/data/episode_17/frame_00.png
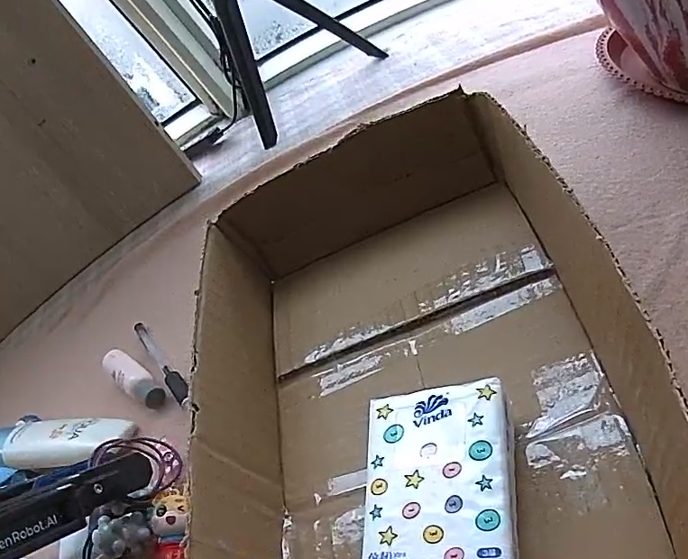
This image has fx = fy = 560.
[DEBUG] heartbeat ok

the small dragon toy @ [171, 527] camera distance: 25 centimeters
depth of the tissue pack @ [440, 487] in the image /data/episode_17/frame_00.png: 18 centimeters
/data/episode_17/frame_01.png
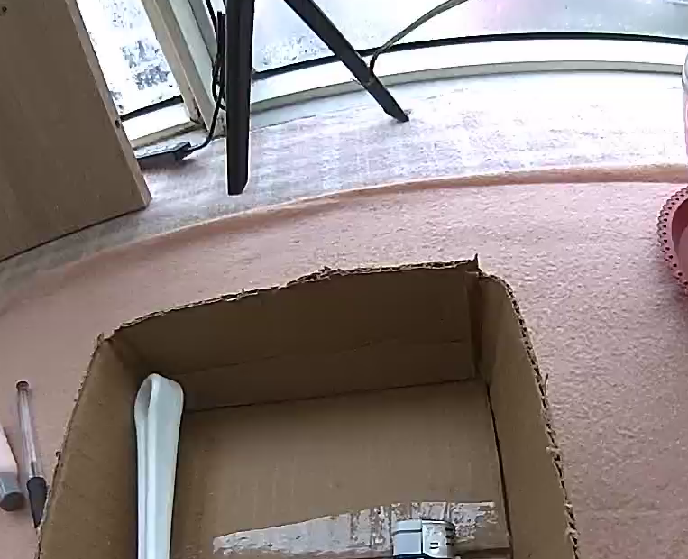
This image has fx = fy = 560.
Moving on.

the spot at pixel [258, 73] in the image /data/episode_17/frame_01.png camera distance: 52 centimeters
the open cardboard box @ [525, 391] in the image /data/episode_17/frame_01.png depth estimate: 17 centimeters
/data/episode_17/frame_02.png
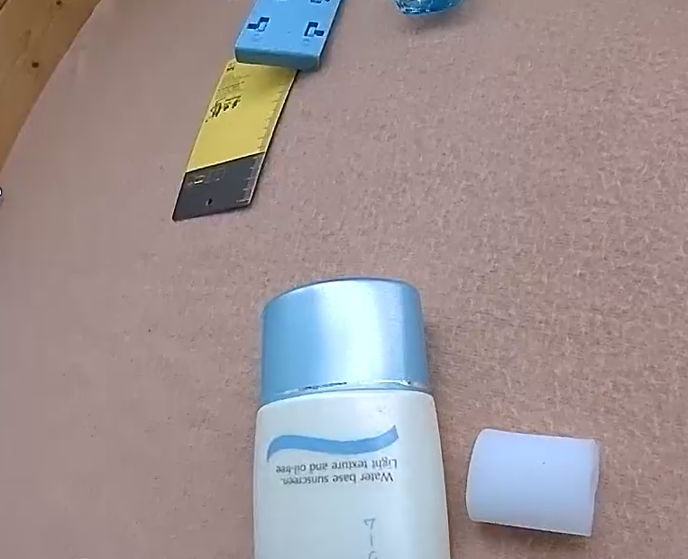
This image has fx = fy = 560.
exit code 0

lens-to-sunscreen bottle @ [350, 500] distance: 11 centimeters
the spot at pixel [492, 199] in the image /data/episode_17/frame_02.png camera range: 16 centimeters
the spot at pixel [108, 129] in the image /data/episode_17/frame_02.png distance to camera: 33 centimeters
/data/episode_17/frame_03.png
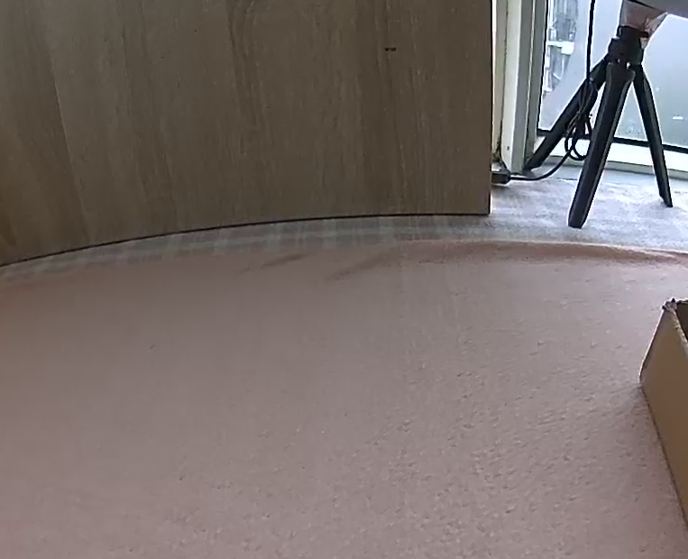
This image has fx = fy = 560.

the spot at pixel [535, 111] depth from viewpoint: 55 centimeters
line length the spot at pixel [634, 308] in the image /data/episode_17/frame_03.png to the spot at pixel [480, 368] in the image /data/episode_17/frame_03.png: 14 centimeters
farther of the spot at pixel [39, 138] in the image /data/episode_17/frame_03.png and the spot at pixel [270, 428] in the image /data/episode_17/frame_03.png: The spot at pixel [39, 138] in the image /data/episode_17/frame_03.png
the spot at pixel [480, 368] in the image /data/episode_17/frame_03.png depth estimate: 34 centimeters
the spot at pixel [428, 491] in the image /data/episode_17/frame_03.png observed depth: 27 centimeters
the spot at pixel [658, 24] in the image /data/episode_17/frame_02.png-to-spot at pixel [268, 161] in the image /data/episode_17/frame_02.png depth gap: 7 centimeters
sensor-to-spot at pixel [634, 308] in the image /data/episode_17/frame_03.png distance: 38 centimeters
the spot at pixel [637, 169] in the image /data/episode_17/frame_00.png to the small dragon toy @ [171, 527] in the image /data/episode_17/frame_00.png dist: 32 centimeters
